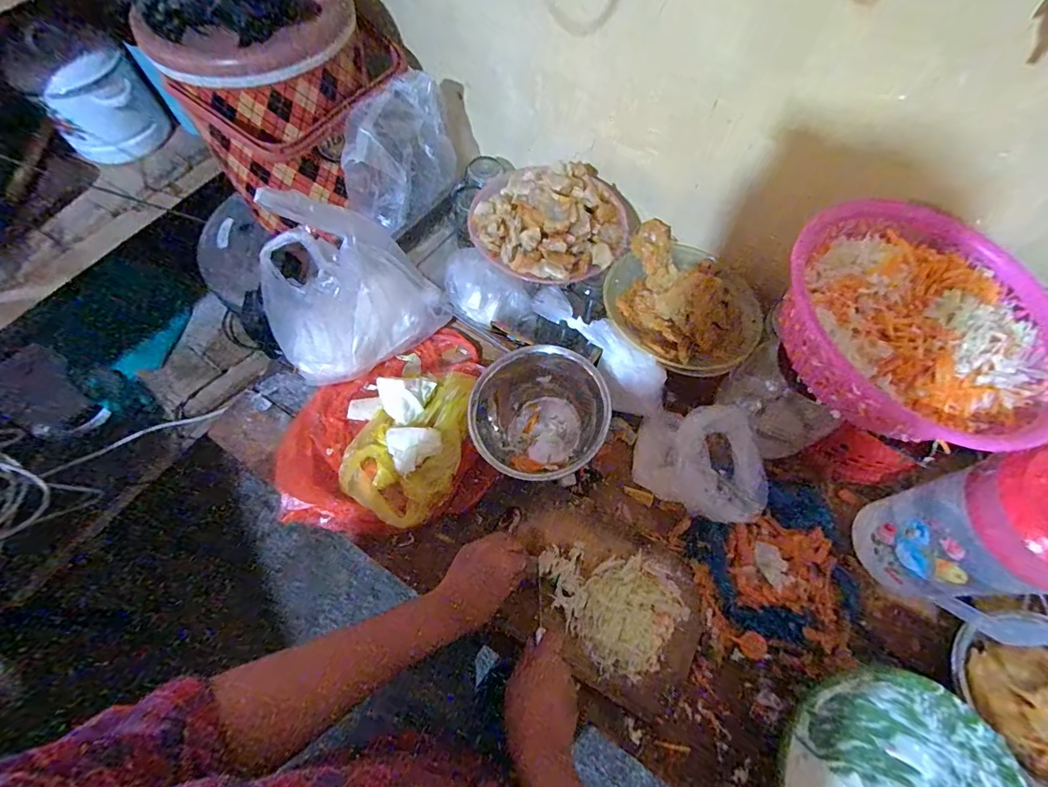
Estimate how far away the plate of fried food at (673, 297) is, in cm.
64.4
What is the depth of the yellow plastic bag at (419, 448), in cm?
61.6
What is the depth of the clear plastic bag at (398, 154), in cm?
73.1
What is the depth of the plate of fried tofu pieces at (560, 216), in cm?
63.1
